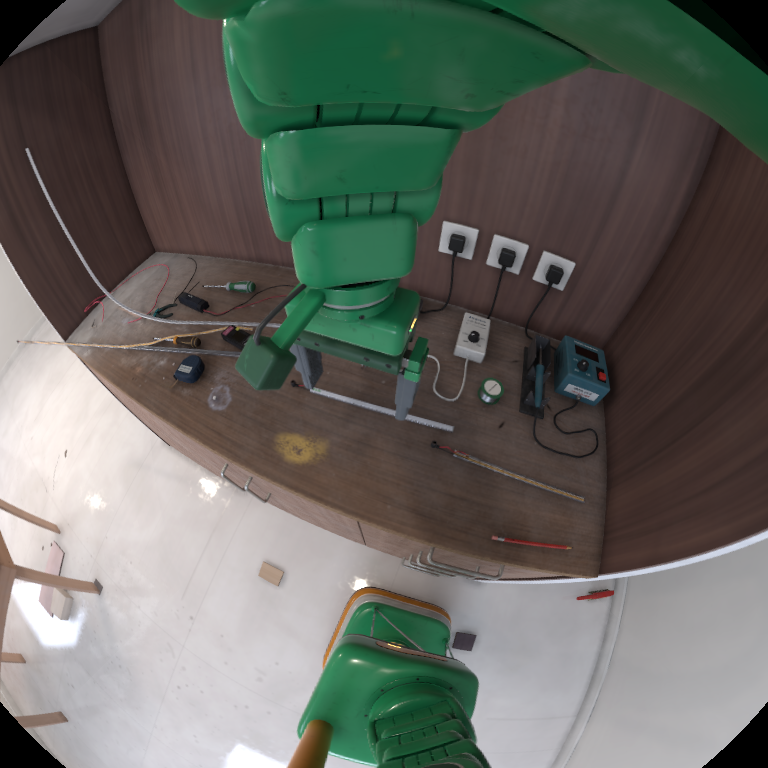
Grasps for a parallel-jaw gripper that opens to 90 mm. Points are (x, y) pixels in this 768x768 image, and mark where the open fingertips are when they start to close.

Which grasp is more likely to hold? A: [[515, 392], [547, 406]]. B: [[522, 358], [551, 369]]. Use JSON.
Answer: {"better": "B", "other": "off_balance"}

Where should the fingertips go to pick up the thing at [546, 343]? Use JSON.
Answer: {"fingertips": [[519, 373], [552, 386]]}

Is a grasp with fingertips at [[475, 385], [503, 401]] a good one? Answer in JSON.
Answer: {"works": true}

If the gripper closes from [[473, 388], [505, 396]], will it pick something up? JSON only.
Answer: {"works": true}

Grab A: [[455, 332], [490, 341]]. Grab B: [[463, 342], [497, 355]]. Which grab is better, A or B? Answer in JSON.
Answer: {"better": "A", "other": "slips"}

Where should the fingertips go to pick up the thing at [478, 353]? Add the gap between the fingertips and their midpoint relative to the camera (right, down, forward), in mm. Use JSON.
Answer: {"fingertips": [[453, 339], [489, 350]], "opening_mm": 90, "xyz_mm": [205, -92, 683]}

